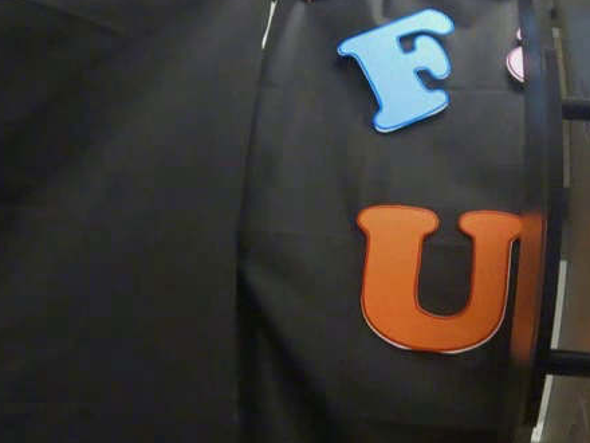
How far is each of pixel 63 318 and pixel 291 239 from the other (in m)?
0.572

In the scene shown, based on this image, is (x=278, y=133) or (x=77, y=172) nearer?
(x=77, y=172)

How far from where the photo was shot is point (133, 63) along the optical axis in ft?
2.615

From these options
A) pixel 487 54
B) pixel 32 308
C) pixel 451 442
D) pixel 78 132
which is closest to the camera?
pixel 32 308

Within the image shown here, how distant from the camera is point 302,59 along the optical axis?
1.176 metres

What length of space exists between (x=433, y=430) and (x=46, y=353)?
842 millimetres

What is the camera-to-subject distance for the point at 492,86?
980 mm

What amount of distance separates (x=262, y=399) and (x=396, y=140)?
0.819 metres

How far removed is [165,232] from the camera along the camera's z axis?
855mm

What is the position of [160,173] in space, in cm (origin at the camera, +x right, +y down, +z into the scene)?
(-27.9, -11.7, 85.3)

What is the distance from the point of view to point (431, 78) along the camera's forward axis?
1.041m

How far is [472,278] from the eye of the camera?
2.908 feet

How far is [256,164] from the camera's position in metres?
1.088

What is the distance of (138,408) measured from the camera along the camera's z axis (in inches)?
28.73

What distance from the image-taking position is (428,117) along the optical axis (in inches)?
40.39

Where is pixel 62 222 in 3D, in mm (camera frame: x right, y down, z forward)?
(-405, -16, 667)

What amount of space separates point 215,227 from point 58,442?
609 mm

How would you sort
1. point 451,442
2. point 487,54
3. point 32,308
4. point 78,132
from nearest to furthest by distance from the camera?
point 32,308
point 78,132
point 451,442
point 487,54

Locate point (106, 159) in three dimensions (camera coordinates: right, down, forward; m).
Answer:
(-0.358, -0.143, 0.750)

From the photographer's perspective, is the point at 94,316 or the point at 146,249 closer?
the point at 94,316

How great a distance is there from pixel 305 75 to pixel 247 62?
6.70 inches

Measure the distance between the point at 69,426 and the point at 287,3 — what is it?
139.5cm
